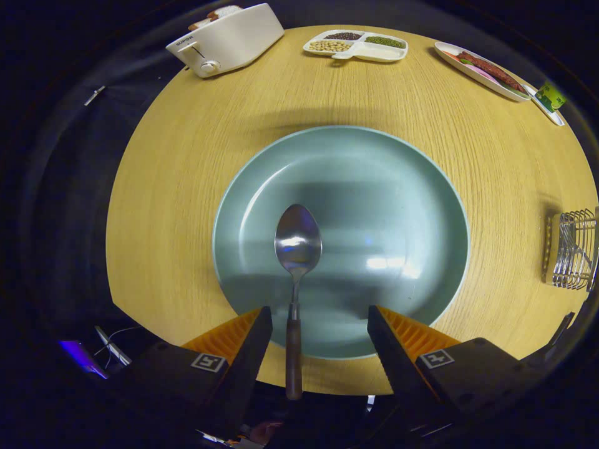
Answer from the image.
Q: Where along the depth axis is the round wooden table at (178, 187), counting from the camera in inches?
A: 8.9
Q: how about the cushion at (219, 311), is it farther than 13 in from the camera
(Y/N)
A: not in this picture
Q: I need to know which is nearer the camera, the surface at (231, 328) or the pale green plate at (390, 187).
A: surface at (231, 328)
